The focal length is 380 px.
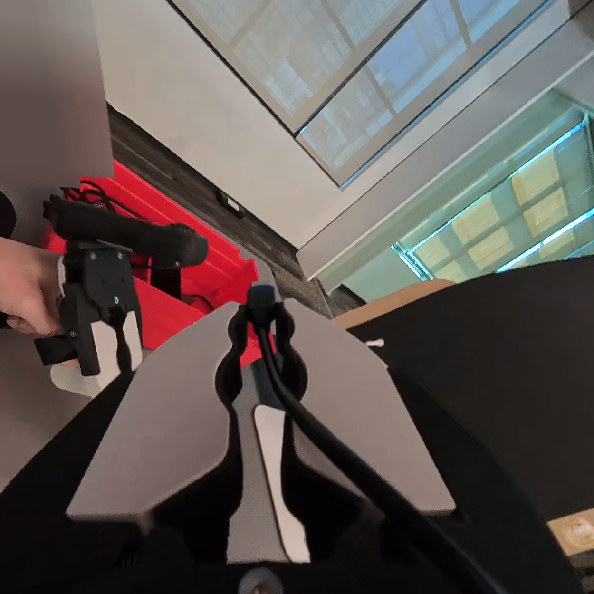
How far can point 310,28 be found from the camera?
9.086 ft

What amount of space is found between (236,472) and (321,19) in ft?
10.778

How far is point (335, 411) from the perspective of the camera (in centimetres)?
8.3

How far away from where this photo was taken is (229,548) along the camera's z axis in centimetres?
39.4

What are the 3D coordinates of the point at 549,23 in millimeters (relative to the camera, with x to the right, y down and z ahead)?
(1850, -2005, 3192)

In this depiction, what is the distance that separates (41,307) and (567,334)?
0.568 metres

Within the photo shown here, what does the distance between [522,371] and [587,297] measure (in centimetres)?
15.3

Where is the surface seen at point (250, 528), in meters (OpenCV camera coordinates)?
(-0.056, 0.279, 0.433)

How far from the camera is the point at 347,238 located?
3.718 m

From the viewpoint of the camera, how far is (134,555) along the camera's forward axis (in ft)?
0.185

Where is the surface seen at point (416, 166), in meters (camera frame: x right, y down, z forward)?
(1.027, -1.118, 3.556)

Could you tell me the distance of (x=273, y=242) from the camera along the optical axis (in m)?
3.740

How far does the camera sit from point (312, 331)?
4.35 inches

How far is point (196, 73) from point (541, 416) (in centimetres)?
290.7

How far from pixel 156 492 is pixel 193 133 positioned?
10.488 feet

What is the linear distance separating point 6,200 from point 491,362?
1.990ft

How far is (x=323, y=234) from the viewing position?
392.6 cm

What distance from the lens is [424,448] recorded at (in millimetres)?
75
